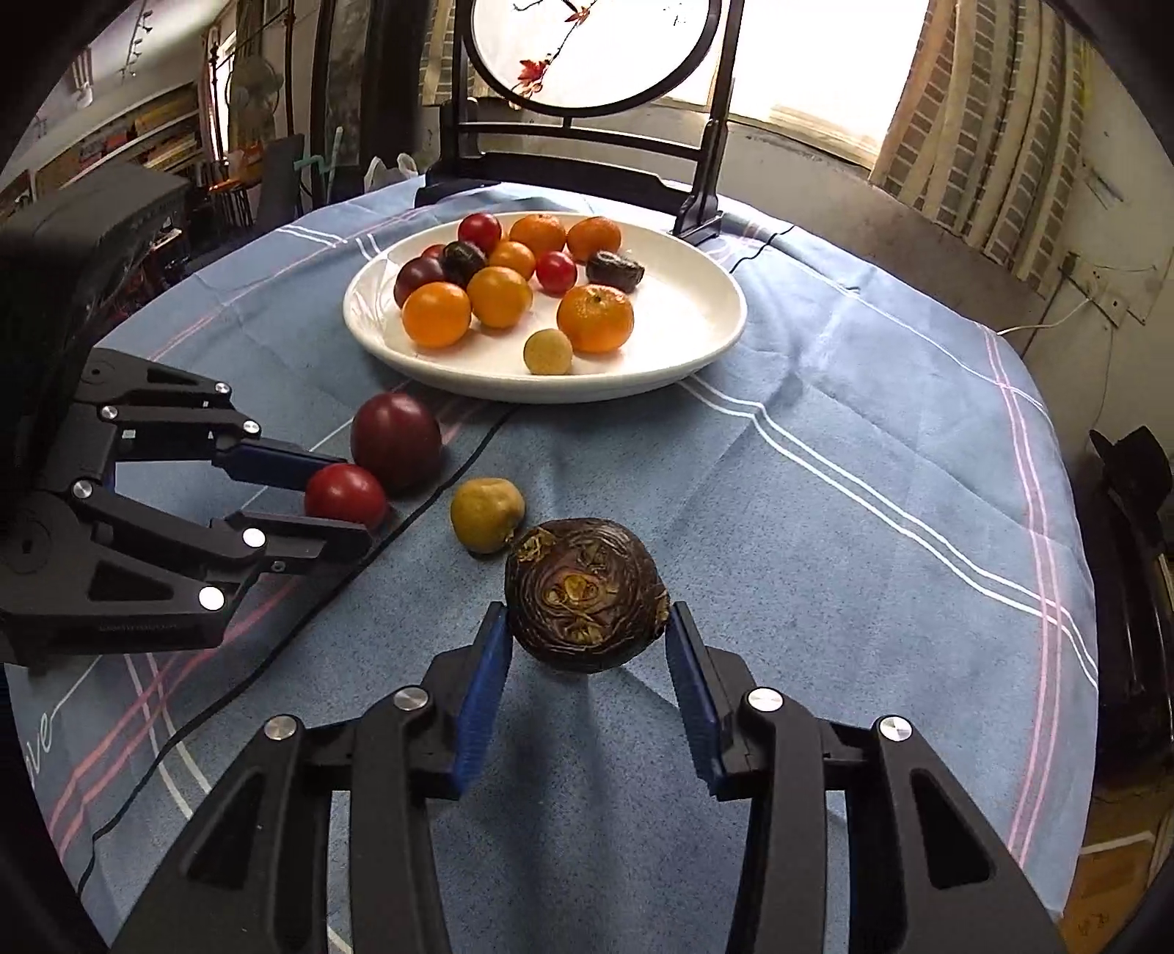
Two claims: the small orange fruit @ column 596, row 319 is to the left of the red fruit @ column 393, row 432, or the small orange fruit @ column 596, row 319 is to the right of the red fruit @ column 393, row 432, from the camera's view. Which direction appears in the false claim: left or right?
left

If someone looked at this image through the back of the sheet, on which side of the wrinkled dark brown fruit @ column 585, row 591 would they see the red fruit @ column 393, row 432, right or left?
right

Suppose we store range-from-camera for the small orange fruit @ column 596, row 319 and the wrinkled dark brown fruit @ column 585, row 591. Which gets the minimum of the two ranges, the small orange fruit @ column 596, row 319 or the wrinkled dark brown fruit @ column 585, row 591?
the wrinkled dark brown fruit

